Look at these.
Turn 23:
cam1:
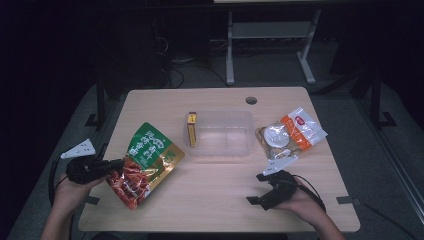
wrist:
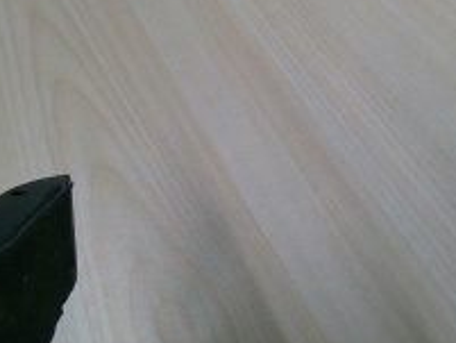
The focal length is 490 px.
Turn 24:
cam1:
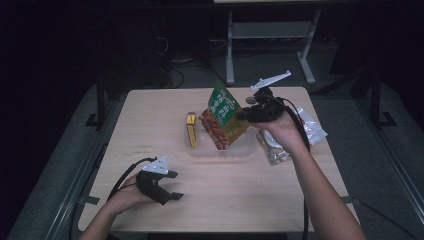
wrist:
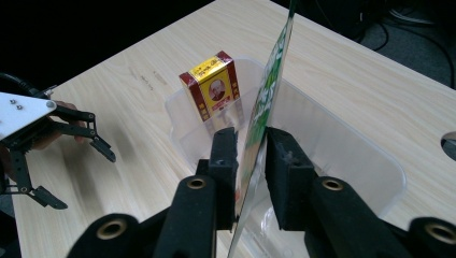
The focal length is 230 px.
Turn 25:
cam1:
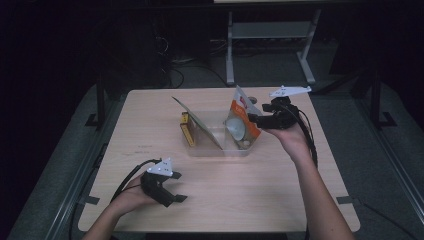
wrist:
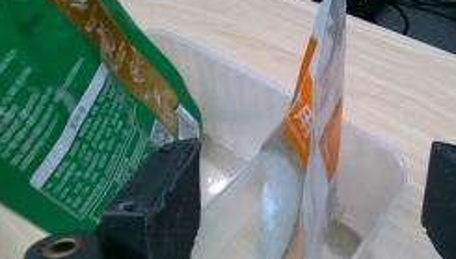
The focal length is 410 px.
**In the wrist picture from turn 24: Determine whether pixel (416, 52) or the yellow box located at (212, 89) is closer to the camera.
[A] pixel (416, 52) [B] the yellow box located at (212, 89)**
B

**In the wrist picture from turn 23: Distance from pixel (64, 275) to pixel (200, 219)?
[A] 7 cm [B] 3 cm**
A

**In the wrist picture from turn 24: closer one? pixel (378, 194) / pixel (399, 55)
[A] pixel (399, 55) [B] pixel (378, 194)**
B

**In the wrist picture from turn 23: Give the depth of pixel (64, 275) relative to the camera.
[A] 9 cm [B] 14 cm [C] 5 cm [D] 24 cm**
A

